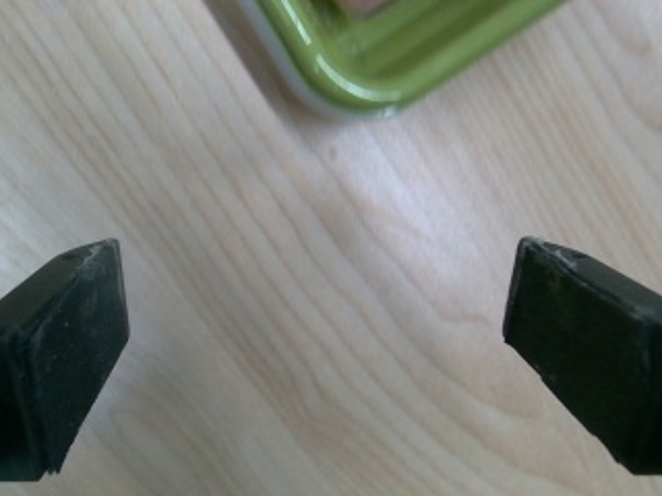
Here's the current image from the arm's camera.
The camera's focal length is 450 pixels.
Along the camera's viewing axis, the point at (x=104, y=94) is 13.0 cm out.
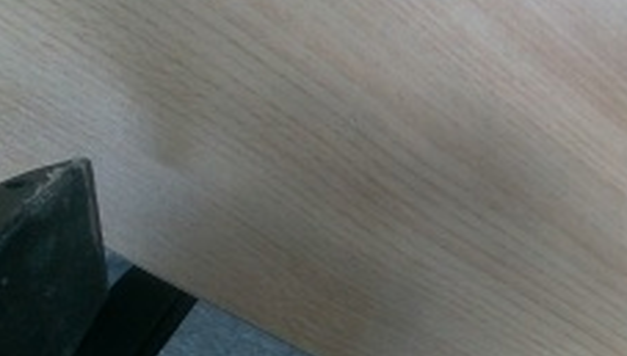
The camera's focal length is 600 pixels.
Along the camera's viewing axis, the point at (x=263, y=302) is 12.3 cm out.
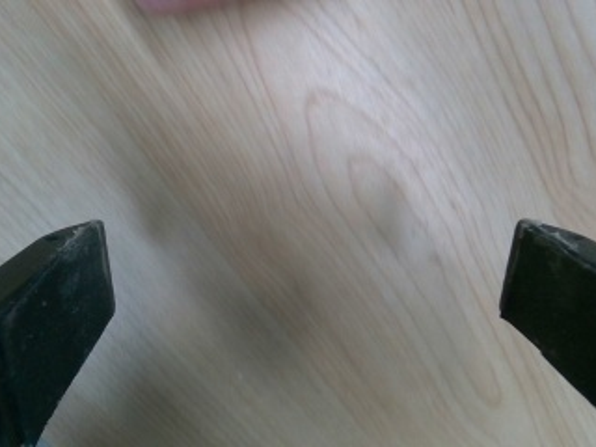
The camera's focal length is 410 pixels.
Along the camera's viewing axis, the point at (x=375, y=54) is 10.7 cm out.
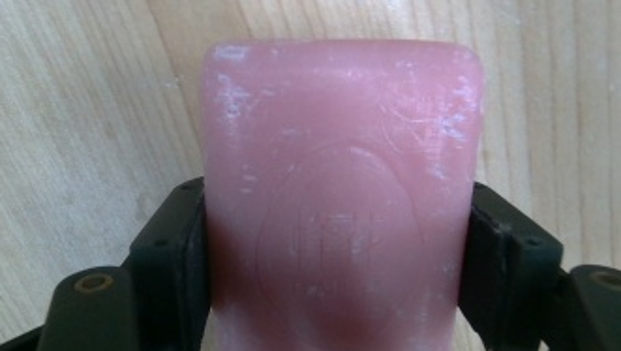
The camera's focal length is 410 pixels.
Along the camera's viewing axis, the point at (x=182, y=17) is 9.5 cm out.
